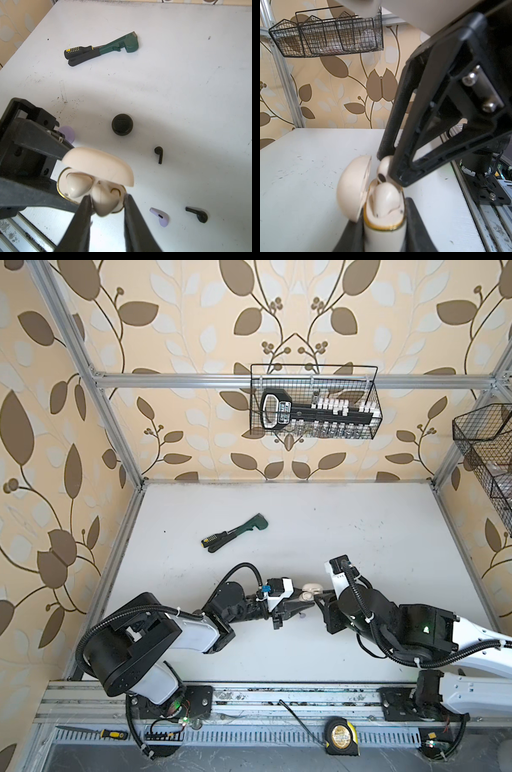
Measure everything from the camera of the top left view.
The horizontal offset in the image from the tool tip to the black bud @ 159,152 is 0.110 meters right.
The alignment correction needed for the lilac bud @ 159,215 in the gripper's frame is 0.095 meters right and 0.164 meters down.
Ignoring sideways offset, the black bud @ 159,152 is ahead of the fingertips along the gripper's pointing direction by 0.168 meters.
